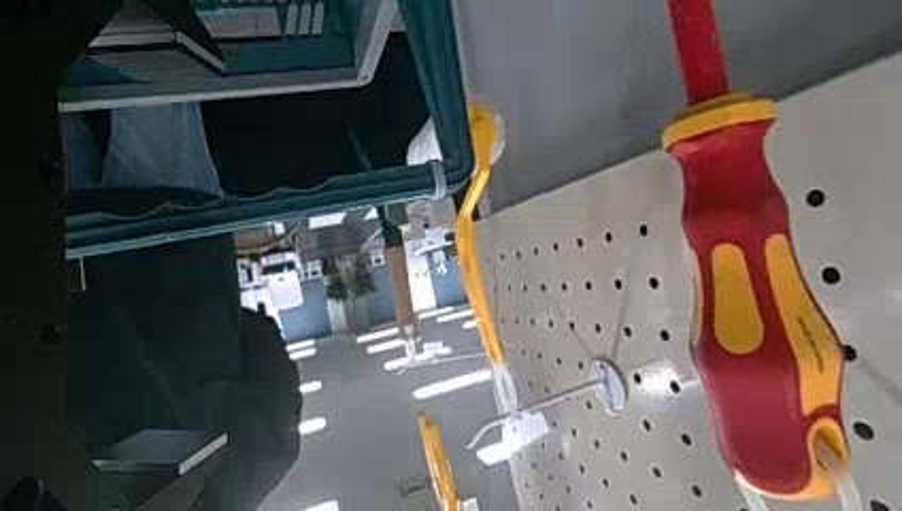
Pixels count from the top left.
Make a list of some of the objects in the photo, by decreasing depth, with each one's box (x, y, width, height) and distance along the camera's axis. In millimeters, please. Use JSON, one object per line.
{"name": "metal pegboard hook", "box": [468, 358, 160, 91], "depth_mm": 299}
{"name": "white pegboard", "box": [479, 55, 423, 456], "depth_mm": 289}
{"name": "teal plastic crate", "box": [66, 0, 408, 260], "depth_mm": 189}
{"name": "red and yellow screwdriver", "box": [664, 0, 185, 500], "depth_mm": 105}

